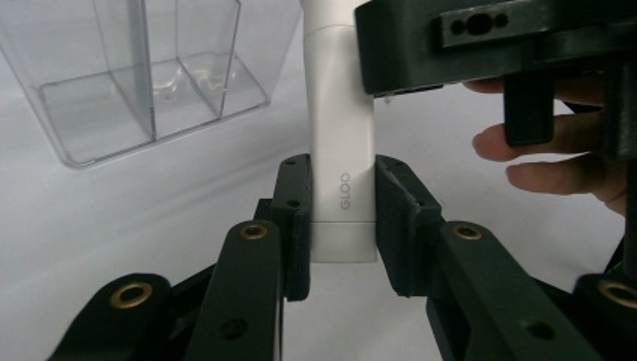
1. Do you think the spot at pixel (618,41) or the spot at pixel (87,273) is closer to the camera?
It's the spot at pixel (618,41).
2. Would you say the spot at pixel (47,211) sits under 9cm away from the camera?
No
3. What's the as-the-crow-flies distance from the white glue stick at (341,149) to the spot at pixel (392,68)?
Estimated: 2.5cm.
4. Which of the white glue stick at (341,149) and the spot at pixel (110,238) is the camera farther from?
I'd go with the spot at pixel (110,238).
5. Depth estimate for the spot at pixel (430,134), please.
About 28.1cm.
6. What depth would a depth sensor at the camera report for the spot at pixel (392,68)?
Its depth is about 8.6cm.
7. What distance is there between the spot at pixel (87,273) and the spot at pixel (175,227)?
Close to 4.1cm.
